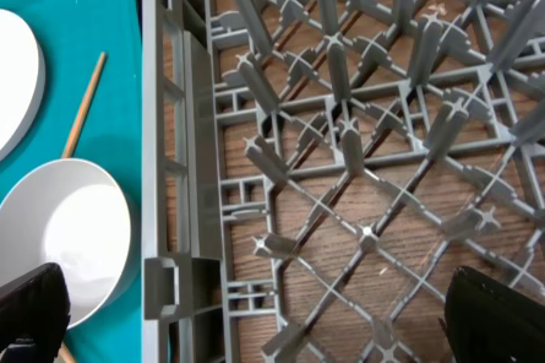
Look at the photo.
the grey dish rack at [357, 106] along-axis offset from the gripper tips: 8.0 in.
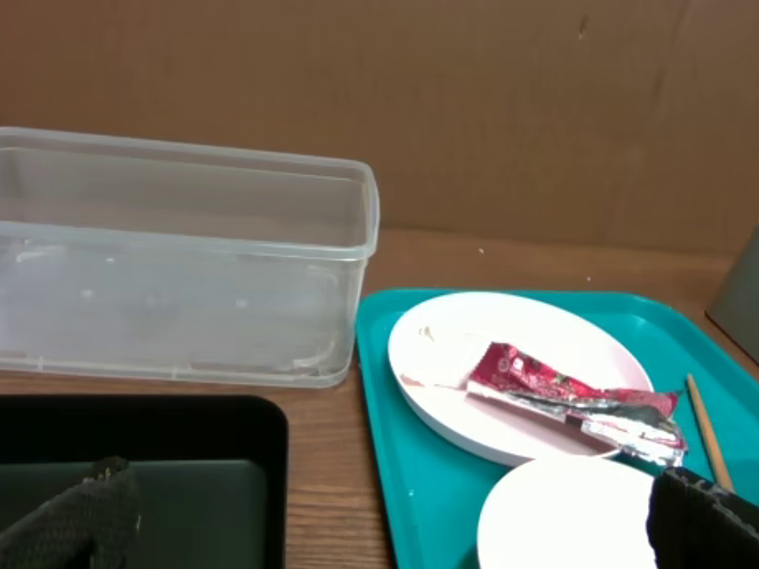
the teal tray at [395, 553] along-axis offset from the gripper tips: 4.0 in.
